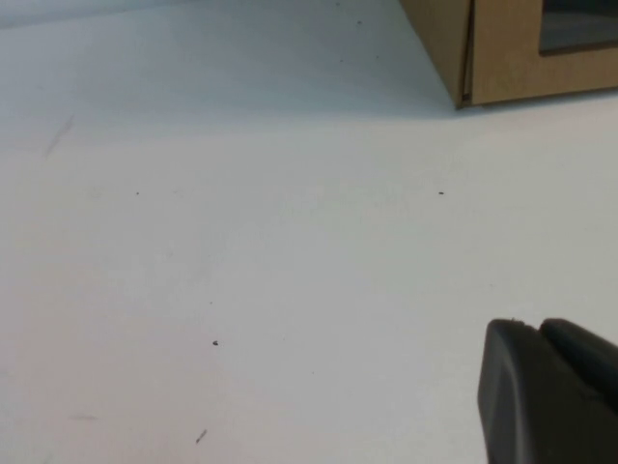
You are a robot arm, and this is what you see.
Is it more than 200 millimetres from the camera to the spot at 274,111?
Yes.
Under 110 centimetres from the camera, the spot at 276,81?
Yes.
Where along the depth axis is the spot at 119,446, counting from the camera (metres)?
0.246 metres.
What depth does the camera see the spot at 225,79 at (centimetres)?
48.1 centimetres.
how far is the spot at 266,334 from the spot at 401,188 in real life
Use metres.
0.129 metres.
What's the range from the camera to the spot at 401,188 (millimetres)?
351 millimetres.
